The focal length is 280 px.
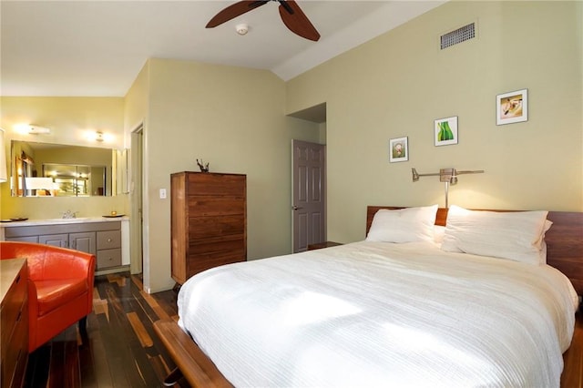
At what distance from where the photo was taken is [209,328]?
1.36m

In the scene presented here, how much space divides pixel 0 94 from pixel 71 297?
3.45m

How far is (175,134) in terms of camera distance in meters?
3.55

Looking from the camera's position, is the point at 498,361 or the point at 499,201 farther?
the point at 499,201

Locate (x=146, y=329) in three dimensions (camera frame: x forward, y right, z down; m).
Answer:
(2.48, -1.28, 1.19)

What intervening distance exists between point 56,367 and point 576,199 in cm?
383

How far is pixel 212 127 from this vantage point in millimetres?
3865

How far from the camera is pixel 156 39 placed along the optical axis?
9.89 ft

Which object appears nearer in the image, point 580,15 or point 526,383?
point 526,383

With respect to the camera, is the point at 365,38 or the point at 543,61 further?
the point at 365,38

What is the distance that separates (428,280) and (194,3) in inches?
112

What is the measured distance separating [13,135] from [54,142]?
430mm

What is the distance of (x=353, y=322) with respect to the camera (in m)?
1.02

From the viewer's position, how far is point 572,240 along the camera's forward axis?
6.45 feet

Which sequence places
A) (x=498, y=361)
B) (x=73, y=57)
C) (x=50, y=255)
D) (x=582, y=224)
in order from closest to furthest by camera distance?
1. (x=498, y=361)
2. (x=582, y=224)
3. (x=50, y=255)
4. (x=73, y=57)

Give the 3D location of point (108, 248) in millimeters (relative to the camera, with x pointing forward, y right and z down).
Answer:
(4055, -2628, 780)

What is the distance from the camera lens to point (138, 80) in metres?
3.84

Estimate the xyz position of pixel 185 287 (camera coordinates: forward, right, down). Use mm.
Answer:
(1761, -663, 584)

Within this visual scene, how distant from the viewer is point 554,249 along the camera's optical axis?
6.69ft

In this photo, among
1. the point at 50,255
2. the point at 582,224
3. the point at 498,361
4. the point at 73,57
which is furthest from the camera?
the point at 73,57

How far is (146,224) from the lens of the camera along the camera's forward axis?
3480mm

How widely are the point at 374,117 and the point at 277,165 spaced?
5.69 feet

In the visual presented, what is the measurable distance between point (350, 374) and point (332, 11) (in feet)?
10.5
